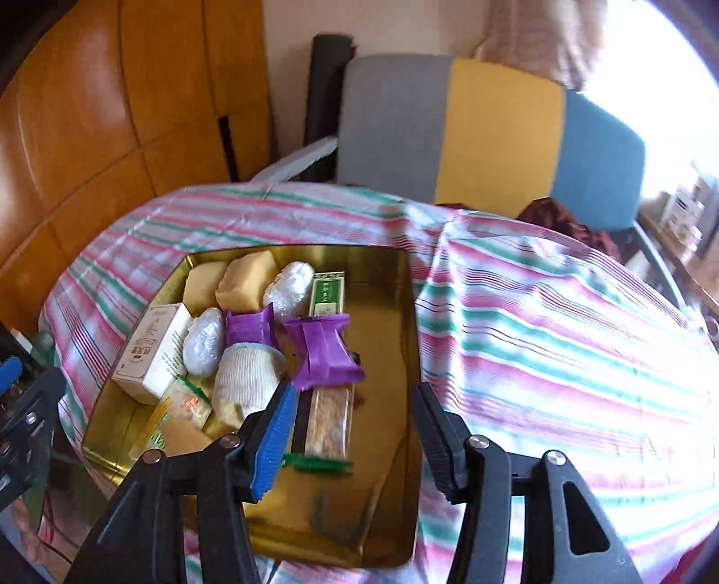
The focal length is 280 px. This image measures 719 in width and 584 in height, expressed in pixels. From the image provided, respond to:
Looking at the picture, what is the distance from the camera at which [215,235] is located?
0.42 meters

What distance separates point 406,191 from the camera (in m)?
0.88

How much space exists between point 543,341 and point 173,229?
655 mm

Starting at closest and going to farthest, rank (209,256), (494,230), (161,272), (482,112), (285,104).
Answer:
(209,256) → (161,272) → (494,230) → (482,112) → (285,104)

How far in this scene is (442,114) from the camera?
0.68 meters

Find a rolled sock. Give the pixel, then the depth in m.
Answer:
(245,377), 0.192 m

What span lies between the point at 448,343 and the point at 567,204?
0.82 meters

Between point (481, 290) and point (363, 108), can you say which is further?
point (363, 108)

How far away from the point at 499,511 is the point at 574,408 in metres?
0.25

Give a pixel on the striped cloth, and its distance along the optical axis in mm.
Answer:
(561,314), 285 mm

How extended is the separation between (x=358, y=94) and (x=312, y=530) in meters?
1.09

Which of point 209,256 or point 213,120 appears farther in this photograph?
point 213,120

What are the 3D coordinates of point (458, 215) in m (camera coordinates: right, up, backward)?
(0.200, 0.187, -0.477)

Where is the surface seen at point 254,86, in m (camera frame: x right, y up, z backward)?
(-0.462, 1.061, -0.903)

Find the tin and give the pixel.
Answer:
(404, 359)

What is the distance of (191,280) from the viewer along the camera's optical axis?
0.29 metres

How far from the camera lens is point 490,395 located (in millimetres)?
221

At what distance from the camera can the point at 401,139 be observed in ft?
2.56

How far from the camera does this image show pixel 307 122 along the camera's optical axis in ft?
3.04

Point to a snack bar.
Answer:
(327, 415)

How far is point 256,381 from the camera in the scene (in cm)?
19.3
